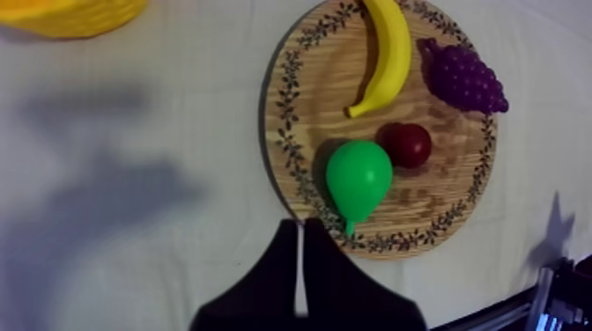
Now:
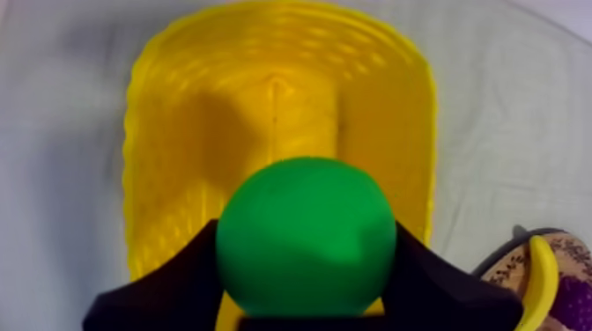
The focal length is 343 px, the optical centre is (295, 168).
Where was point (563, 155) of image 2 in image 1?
out of view
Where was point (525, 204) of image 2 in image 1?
out of view
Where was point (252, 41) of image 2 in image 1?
out of view
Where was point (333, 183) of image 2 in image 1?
moved
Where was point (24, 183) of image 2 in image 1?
out of view
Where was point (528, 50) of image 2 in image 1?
out of view
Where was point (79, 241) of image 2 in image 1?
out of view
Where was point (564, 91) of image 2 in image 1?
out of view
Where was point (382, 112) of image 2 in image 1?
out of view
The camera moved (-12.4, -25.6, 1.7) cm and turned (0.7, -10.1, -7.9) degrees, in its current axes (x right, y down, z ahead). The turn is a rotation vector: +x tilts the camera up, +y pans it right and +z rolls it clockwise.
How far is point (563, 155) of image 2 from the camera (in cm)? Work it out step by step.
In image 1: out of view, so can't triangulate
Estimated depth ≈ 33.7 cm
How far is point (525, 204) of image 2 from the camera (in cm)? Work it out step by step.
In image 1: out of view, so can't triangulate
Estimated depth ≈ 33.4 cm
